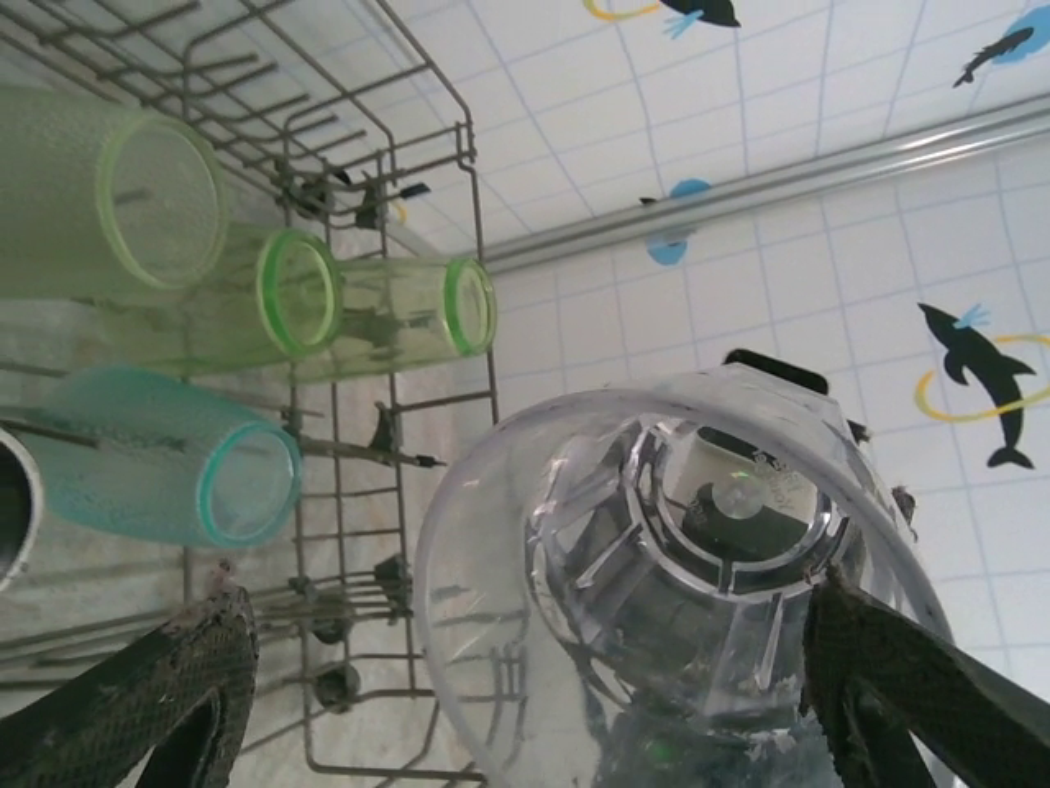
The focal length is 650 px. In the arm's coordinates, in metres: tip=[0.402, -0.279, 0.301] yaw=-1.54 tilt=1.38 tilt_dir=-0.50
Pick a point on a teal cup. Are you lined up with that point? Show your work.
Teal cup: at (166, 476)
Going straight down, the gripper lands: left of the image
Gap right in the image ~ 0.073 m
Gap up in the image ~ 0.081 m
Image right, in the arm's axes = (cos(yaw), sin(yaw)) = (cos(-1.54), sin(-1.54)) = (0.031, -1.000)
Image up, in the arm's axes = (-sin(yaw), cos(yaw)) = (1.000, 0.031)
Move = gap right * image right + gap up * image up = 0.073 * (0.031, -1.000) + 0.081 * (1.000, 0.031) = (0.083, -0.070) m
Goal = tip + move = (0.402, -0.279) + (0.083, -0.070) = (0.485, -0.349) m
Distance to move = sqrt(0.083**2 + (-0.070)**2) = 0.109 m
Lined up (within 0.02 m)? 0.109 >= 0.02, so no
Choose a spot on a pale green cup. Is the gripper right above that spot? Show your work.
Pale green cup: at (115, 197)
Going straight down, the gripper lands: left of the image
Gap right in the image ~ -0.008 m (measured in the arm's xy plane; from this camera angle, the point appears right of the landing spot)
Gap up in the image ~ 0.136 m
Image right, in the arm's axes = (cos(yaw), sin(yaw)) = (cos(-1.54), sin(-1.54)) = (0.031, -1.000)
Image up, in the arm's axes = (-sin(yaw), cos(yaw)) = (1.000, 0.031)
Move = gap right * image right + gap up * image up = -0.008 * (0.031, -1.000) + 0.136 * (1.000, 0.031) = (0.136, 0.012) m
Goal = tip + move = (0.402, -0.279) + (0.136, 0.012) = (0.538, -0.267) m
Distance to move = sqrt(0.136**2 + 0.012**2) = 0.137 m
Lined up (within 0.02 m)? 0.137 >= 0.02, so no
